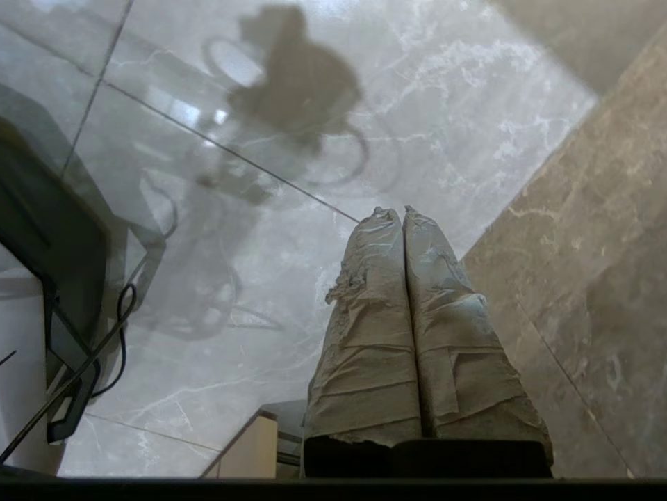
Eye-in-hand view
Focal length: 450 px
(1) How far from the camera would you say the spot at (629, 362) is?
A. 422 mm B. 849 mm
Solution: A.
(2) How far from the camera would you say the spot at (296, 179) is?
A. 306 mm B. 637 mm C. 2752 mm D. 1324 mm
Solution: B.
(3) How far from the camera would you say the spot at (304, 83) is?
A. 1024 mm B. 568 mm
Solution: B.
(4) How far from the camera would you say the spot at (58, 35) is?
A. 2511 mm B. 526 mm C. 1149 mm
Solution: B.
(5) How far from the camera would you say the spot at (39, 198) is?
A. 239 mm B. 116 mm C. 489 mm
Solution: C.
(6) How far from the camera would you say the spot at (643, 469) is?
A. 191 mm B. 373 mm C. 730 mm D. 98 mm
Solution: B.
